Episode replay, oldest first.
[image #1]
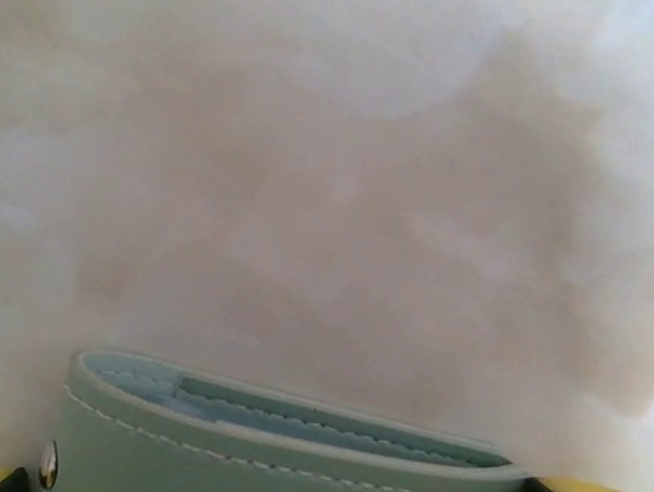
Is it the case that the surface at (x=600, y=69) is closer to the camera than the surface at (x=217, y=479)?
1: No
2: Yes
1: No
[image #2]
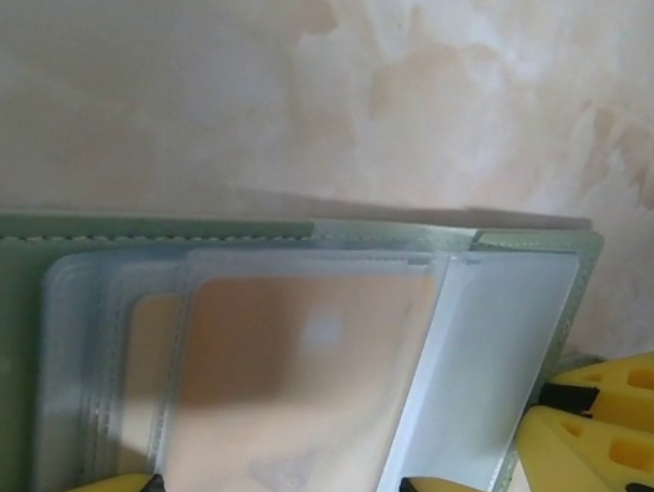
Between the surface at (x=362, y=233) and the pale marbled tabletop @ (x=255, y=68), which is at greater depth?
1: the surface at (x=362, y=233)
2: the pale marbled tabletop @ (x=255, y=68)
1: the surface at (x=362, y=233)
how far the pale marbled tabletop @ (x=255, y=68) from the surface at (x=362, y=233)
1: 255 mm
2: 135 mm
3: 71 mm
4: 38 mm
4: 38 mm
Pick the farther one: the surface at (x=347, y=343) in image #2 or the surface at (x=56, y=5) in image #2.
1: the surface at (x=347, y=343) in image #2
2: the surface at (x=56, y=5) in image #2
1: the surface at (x=347, y=343) in image #2
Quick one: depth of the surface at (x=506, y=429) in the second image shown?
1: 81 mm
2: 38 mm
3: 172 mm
3: 172 mm
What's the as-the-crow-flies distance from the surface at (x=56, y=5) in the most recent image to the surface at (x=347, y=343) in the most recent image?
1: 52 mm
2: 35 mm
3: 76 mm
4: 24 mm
3: 76 mm
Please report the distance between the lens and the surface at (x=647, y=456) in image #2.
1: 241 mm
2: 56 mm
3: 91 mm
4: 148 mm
4: 148 mm
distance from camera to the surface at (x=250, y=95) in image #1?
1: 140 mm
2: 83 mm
2: 83 mm
